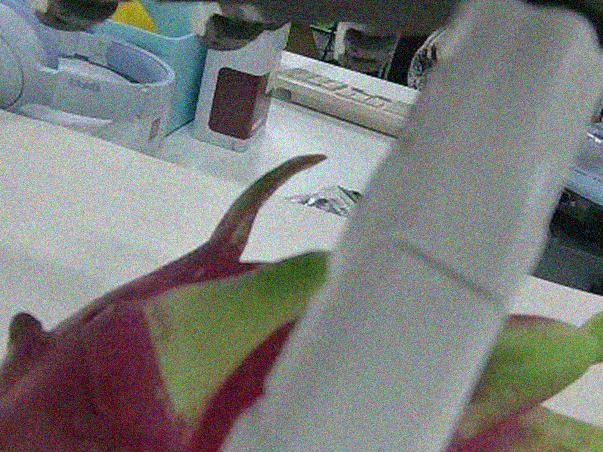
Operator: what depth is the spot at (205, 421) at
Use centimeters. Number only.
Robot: 12.6
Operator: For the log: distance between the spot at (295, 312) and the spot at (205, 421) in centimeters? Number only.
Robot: 2.4
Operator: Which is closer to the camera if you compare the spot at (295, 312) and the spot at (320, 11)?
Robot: spot at (320, 11)
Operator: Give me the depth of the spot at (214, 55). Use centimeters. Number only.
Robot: 67.1
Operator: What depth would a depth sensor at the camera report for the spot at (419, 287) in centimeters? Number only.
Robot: 6.7
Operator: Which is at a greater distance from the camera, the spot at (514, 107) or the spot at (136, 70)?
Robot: spot at (136, 70)
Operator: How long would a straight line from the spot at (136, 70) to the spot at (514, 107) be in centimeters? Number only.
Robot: 57.3
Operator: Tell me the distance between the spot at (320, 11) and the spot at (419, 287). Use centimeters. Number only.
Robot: 5.0
